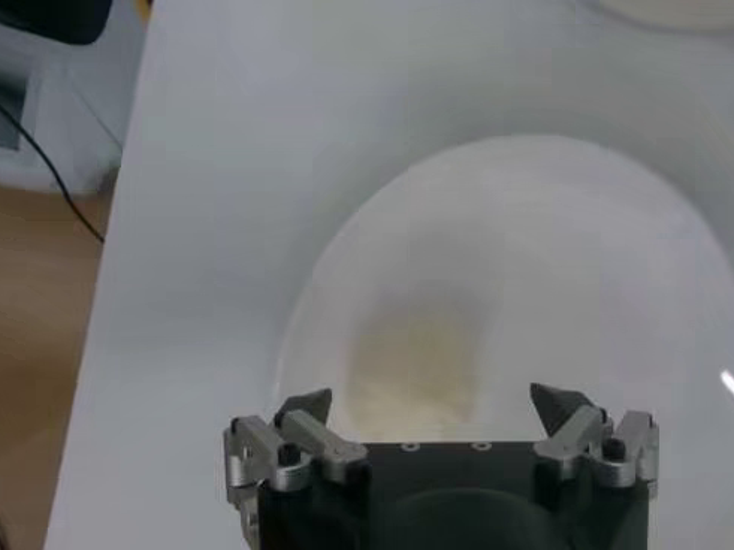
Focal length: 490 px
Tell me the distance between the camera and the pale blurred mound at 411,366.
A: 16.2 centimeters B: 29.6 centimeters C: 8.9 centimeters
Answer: B
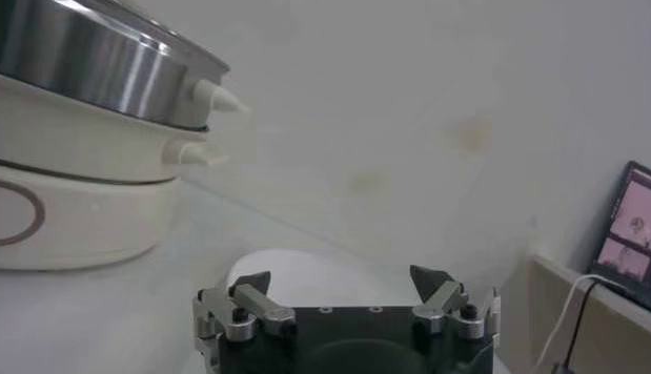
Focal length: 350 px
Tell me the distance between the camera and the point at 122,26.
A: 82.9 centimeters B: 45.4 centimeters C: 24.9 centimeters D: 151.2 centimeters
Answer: C
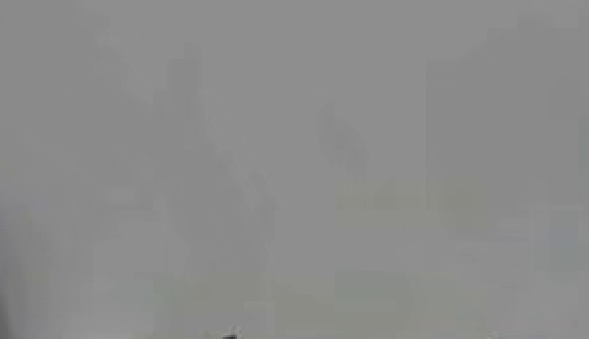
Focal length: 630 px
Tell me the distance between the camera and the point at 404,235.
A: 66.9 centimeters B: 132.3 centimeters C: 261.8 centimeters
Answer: A
